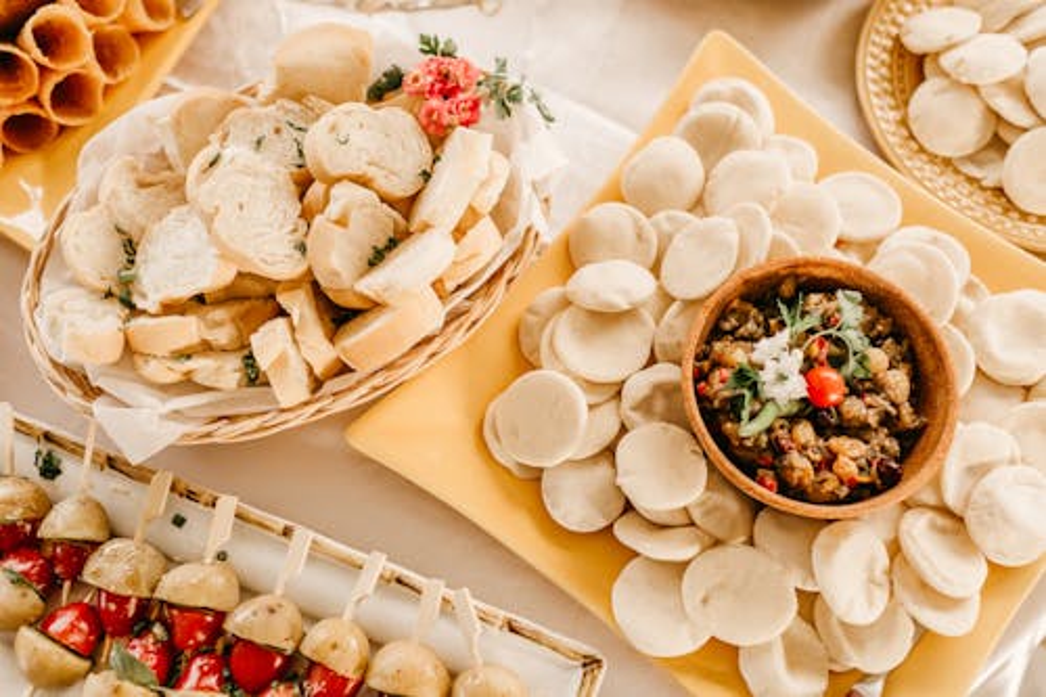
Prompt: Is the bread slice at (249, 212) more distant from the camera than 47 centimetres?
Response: Yep

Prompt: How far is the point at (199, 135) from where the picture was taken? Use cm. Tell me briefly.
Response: Close to 86.8 centimetres.

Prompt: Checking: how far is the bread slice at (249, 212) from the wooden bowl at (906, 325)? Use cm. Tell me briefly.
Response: I'd say 33.8 centimetres.

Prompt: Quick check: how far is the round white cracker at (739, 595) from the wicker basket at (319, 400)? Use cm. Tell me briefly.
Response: Just about 23.9 centimetres.

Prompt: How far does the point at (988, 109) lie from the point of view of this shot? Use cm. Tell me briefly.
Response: It's 92.2 centimetres away.

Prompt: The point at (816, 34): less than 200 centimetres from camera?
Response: Yep

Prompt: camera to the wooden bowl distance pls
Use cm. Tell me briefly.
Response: Looks like 80.8 centimetres.

